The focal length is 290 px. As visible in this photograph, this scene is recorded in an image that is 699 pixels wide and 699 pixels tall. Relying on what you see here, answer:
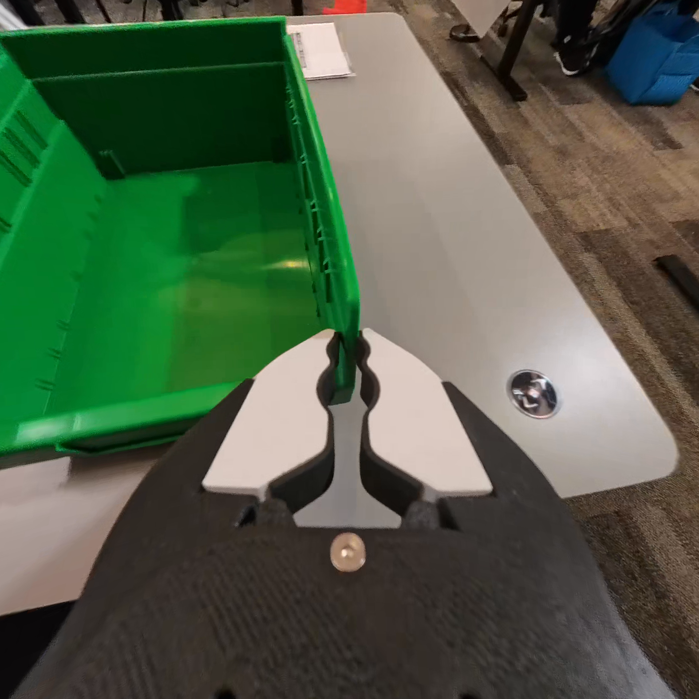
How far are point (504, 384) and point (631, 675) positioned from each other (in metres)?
0.178

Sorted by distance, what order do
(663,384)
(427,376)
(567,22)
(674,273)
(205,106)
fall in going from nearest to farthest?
(427,376), (205,106), (663,384), (674,273), (567,22)

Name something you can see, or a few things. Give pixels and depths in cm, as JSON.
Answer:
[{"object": "blue bag", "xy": [658, 56], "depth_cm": 158.5}, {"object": "paper sheet", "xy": [325, 49], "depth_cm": 43.7}, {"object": "grey table", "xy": [435, 234], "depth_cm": 26.9}, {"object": "round metal grommet", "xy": [534, 393], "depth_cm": 20.1}, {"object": "empty green plastic bin", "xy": [181, 287], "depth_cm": 23.5}]

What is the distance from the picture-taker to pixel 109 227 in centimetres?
25.9

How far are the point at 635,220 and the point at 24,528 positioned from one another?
77.28 inches

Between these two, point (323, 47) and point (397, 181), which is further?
point (323, 47)

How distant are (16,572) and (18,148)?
0.864 feet

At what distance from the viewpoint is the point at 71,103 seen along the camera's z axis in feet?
0.778

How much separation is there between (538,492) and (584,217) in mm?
1718

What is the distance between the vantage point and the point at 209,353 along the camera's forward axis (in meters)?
0.210

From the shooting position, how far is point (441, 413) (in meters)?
0.085

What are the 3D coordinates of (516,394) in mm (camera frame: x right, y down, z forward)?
(114, 31, 201)

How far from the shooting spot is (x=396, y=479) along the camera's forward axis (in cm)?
6.8

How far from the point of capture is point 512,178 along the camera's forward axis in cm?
142.4

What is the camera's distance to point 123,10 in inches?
89.30

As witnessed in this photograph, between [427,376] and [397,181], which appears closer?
[427,376]

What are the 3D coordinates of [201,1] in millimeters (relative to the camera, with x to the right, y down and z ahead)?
(-1181, -2786, 2346)

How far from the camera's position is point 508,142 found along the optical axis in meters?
1.561
